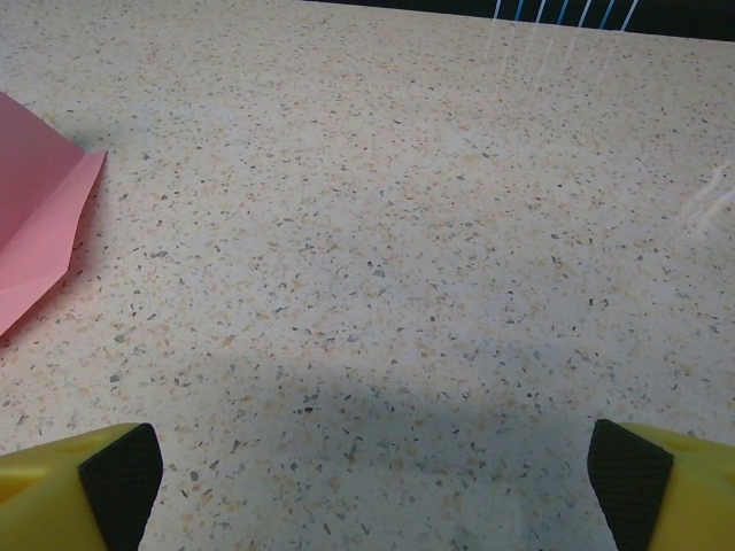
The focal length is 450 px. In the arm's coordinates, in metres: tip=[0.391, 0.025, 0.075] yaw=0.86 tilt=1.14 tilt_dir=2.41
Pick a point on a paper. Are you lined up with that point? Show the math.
Paper: at (47, 175)
Where the gripper would land if lowered vertically: (364, 514)
Offset right in the image ≈ -0.162 m
Offset up in the image ≈ 0.151 m
Image right, in the arm's axes = (cos(yaw), sin(yaw)) = (cos(0.86), sin(0.86)) = (0.652, 0.758)
Image up, in the arm's axes = (-sin(yaw), cos(yaw)) = (-0.758, 0.652)
Move = offset right × image right + offset up × image up = -0.162 × (0.652, 0.758) + 0.151 × (-0.758, 0.652) = (-0.220, -0.024) m
Target = tip + move = (0.391, 0.025) + (-0.220, -0.024) = (0.171, 0.001) m
Length of the move = √((-0.220)² + (-0.024)²) = 0.221 m
Lined up (within 0.02 m)? 0.221 ≥ 0.02, so no
